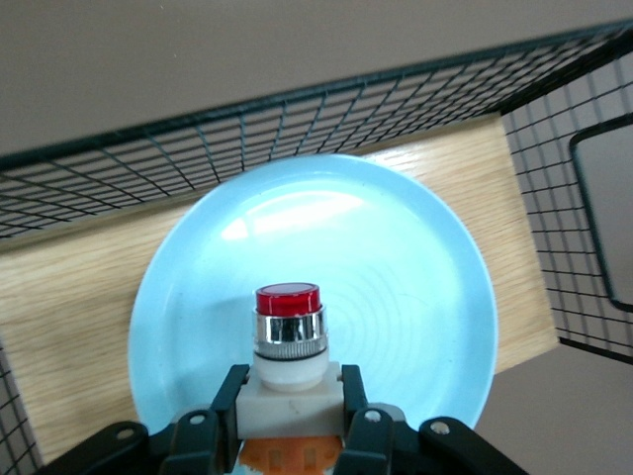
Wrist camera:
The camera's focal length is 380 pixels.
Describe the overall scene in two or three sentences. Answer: A light blue plate rests on a light wooden board inside a dark wire basket, seen from above. At the bottom of the view, black gripper arms are around a white piece with a silver ring and a red cap, with an orange part below it. The surface around the basket is plain and greyish.
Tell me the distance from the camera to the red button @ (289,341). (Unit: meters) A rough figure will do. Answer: About 0.14 m
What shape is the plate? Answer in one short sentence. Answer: The plate is round.
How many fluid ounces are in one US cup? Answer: 8 fluid ounces
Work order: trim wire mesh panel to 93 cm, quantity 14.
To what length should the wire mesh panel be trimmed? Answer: 93 cm
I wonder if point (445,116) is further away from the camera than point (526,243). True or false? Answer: False
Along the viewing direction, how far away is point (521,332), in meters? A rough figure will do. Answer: About 0.30 m
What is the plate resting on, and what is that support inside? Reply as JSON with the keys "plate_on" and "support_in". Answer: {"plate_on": "wooden board", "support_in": "wire basket"}
